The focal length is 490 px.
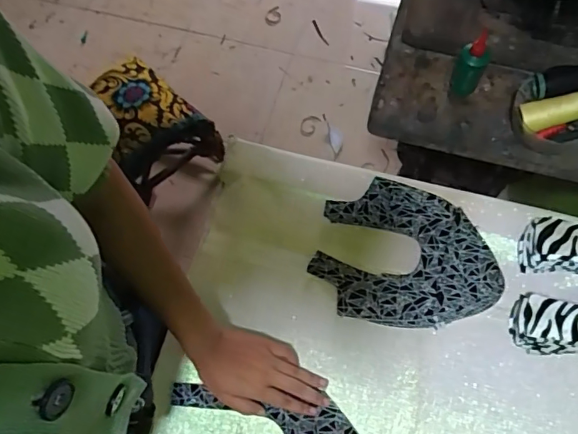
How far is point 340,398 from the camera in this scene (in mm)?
598

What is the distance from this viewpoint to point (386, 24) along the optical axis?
1.75 m

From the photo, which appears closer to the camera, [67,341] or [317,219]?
[67,341]

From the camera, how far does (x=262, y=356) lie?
57.3 centimetres

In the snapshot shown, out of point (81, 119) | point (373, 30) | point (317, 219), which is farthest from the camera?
point (373, 30)

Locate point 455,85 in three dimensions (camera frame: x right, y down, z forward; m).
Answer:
(0.258, -0.203, 0.741)

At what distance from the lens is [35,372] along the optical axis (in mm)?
259

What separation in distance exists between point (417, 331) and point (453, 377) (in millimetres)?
70

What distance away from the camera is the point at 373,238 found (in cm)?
66.6

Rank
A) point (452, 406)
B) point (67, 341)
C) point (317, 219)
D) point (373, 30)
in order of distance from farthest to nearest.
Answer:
point (373, 30)
point (317, 219)
point (452, 406)
point (67, 341)

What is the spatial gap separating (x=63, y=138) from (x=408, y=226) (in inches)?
17.73

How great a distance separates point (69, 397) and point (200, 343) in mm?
267

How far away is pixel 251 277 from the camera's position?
0.67 meters

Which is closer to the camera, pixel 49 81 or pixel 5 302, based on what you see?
pixel 5 302

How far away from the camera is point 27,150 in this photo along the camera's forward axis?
1.014ft

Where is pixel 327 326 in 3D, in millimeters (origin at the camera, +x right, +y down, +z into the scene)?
(51, 142, 634)

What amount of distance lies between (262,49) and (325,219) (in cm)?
123.9

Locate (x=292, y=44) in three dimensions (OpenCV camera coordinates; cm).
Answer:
(1.3, -62.3, 176.4)

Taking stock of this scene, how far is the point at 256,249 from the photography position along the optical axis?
68.3 centimetres

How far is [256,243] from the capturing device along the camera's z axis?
68.5 cm

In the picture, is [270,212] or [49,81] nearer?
[49,81]

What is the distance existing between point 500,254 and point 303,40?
1.33 m

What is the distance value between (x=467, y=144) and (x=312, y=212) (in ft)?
0.88
